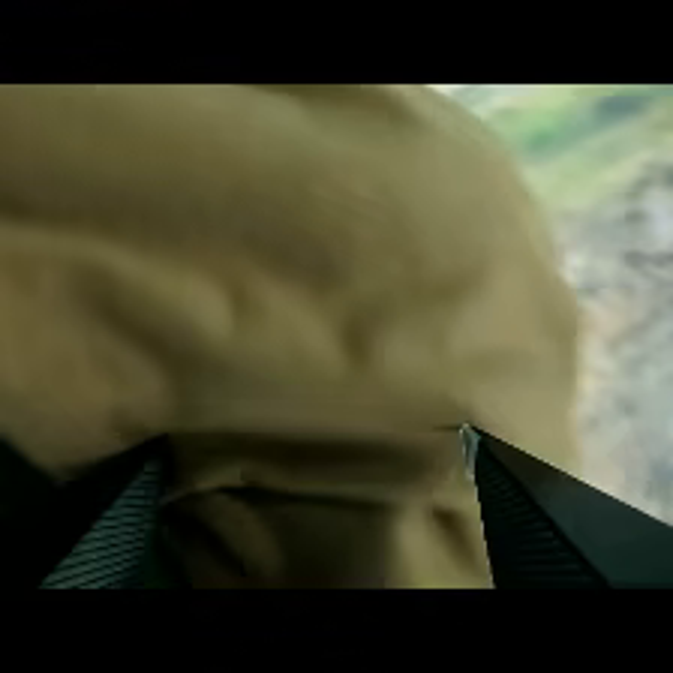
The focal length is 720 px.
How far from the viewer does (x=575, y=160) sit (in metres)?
0.257

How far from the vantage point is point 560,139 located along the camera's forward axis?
0.255m

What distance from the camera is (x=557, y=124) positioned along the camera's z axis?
254 millimetres

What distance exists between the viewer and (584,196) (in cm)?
25.9

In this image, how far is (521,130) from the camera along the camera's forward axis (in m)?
0.249

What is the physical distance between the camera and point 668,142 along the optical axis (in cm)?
27.0
